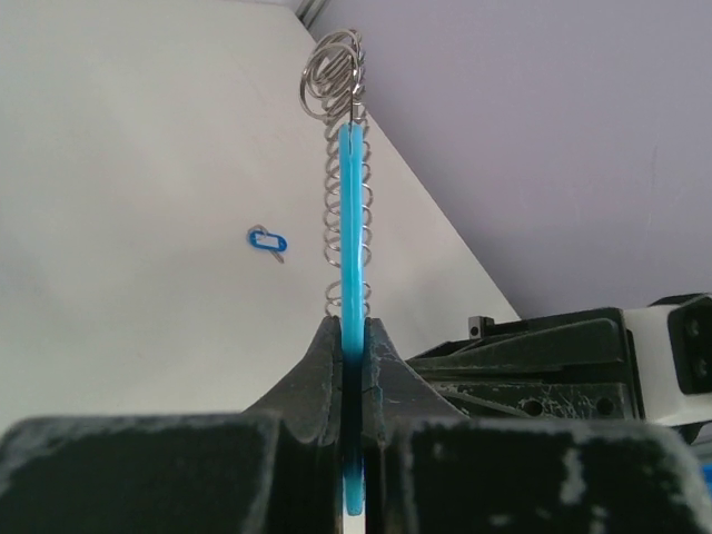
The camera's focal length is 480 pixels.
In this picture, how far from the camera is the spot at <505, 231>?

84.4cm

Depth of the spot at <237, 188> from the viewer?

57.4cm

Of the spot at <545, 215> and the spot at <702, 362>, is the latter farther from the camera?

no

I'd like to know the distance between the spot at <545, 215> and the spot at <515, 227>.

5.5cm

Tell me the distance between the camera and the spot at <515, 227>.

83.1cm

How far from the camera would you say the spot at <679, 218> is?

69.0cm

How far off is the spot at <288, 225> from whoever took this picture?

59.5cm

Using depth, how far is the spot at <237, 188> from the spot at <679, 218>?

62.4cm

